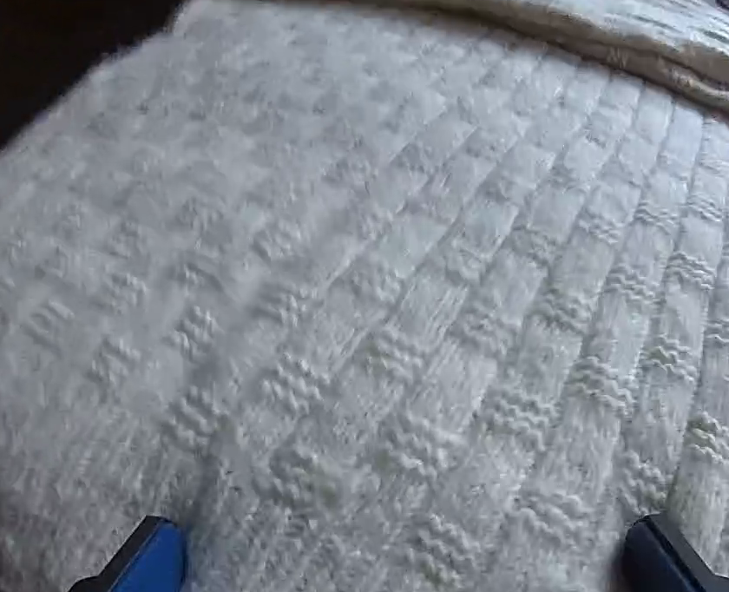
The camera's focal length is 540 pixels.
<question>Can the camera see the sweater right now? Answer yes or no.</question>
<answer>Yes.</answer>
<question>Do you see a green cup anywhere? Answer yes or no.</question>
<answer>No.</answer>
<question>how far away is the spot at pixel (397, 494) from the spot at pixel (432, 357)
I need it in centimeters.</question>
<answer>3</answer>
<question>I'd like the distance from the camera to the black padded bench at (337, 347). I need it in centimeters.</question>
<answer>Black padded bench not found.</answer>
